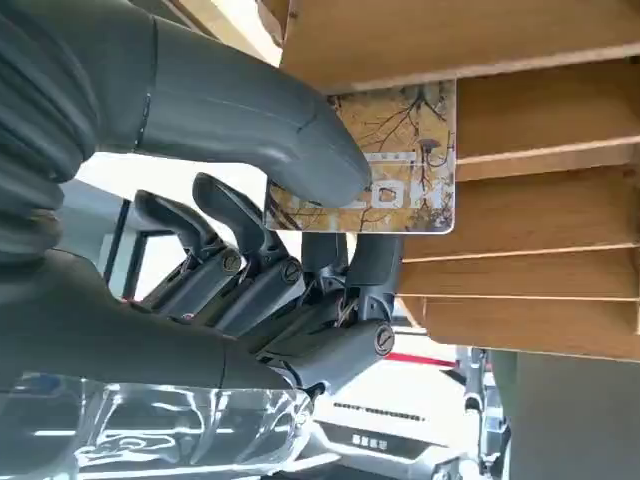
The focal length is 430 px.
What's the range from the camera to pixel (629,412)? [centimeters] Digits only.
26.3
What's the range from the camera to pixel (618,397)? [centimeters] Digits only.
26.9
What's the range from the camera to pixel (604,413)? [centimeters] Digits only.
26.9
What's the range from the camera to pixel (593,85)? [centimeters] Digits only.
11.9
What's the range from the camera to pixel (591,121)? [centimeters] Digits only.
11.6
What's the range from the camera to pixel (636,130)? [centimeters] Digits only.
10.7
